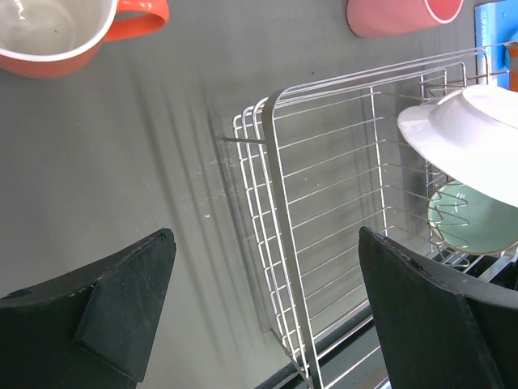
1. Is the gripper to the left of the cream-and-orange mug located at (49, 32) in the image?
No
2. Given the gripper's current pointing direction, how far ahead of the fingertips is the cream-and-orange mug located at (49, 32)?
15.4 cm
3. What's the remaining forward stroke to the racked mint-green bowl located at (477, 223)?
17.5 cm
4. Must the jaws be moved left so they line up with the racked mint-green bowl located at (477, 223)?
No
